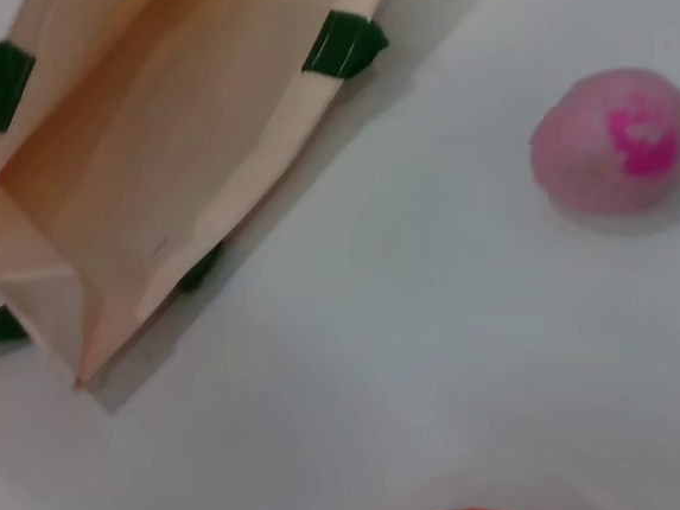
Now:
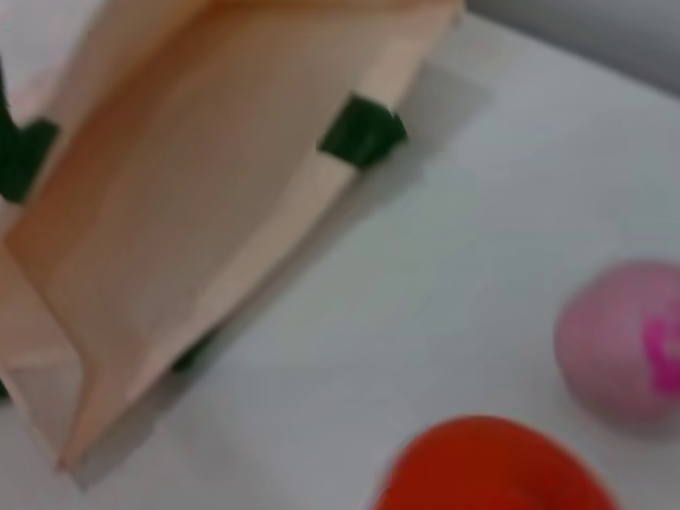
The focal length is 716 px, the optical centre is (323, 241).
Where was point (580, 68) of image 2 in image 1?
out of view
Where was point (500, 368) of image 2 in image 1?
[483, 208]
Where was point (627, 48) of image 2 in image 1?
out of view
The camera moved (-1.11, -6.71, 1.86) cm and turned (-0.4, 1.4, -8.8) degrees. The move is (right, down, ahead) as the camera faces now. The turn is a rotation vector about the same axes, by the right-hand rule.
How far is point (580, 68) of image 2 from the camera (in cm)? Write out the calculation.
Match in image 1: out of view, so can't triangulate
Estimated depth ~ 43.7 cm
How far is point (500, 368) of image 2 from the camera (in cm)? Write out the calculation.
Match in image 1: (483, 208)
Lens distortion: small
Without the rotation = (483, 208) rotated by (0.4, -1.4, 8.8) degrees = (468, 227)
Shift in y = 227 - 368 = -141 px
Pixels from centre = 227 - 241 = -14 px
Depth = (focal length * move down - pixels from centre * move ahead) / shift = (716 * (-6.71) - (-14) * 1.86) / (-141) = (-4804.36 - (-26.04)) / (-141) = -4778.32 / (-141) = 33.9 cm
